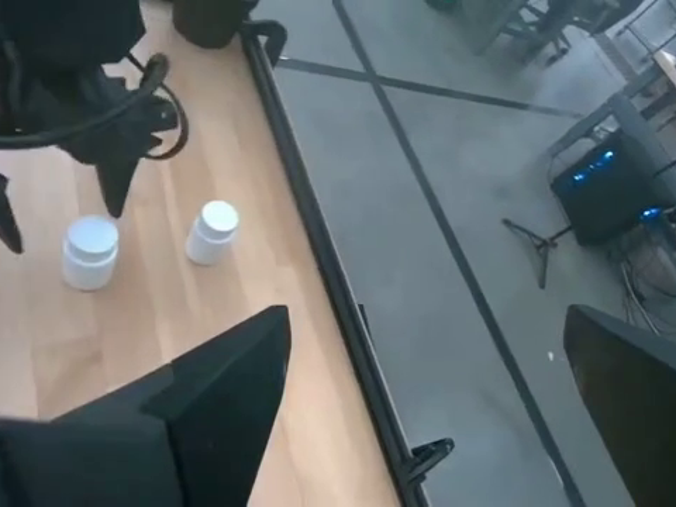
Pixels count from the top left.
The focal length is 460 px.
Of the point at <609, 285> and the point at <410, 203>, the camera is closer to the point at <410, 203>.
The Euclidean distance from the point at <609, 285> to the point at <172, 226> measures 9.2 feet.
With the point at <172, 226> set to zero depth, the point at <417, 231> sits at 5.0 feet.
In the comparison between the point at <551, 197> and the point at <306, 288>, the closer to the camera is the point at <306, 288>.
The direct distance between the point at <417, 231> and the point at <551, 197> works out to 4.2 feet.
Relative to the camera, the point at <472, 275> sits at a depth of 6.8 feet.
